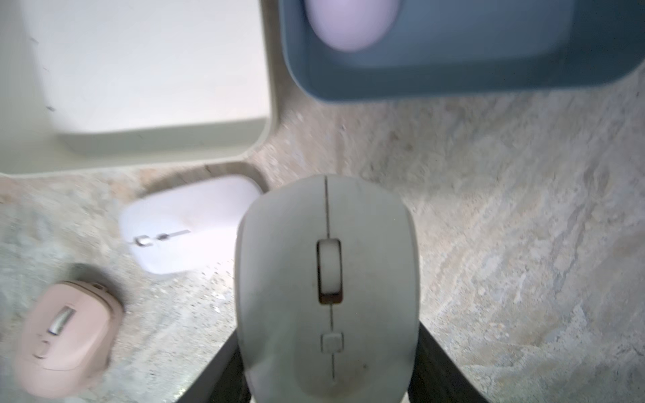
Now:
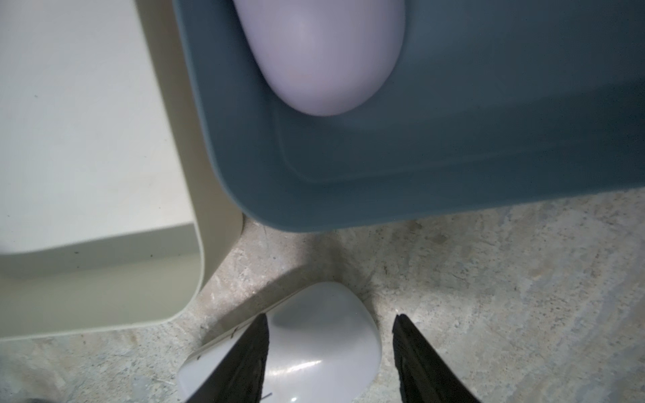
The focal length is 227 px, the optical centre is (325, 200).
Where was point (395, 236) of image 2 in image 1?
[381, 144]
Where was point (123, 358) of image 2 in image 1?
hidden
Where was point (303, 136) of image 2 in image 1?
[326, 65]
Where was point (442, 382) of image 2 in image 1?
on the gripper
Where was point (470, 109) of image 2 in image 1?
[435, 61]
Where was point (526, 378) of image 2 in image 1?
[453, 249]
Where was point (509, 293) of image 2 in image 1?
[448, 189]
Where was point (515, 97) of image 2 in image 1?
[461, 57]
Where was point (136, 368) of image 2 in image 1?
hidden
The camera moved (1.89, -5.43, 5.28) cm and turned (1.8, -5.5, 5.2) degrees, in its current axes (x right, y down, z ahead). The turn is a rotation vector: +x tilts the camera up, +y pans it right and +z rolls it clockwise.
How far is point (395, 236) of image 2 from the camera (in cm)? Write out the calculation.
In image 1: (381, 144)
Lens distortion: small
Without the rotation = (381, 144) rotated by (-1.8, 5.5, -5.2) degrees = (399, 144)
Disparity in y = 144 − 236 = -92 px
Pixels from centre = 144 − 200 = -56 px
Depth = (focal length × move down − pixels from centre × move ahead) ÷ disparity = (227 × (-5.43) − (-56) × 5.28) ÷ (-92) = (-1232.61 − (-295.68)) ÷ (-92) = -936.93 ÷ (-92) = 10.2 cm
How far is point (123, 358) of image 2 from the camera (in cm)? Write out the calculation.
In image 1: hidden, so can't triangulate
Estimated depth ≈ 14.4 cm
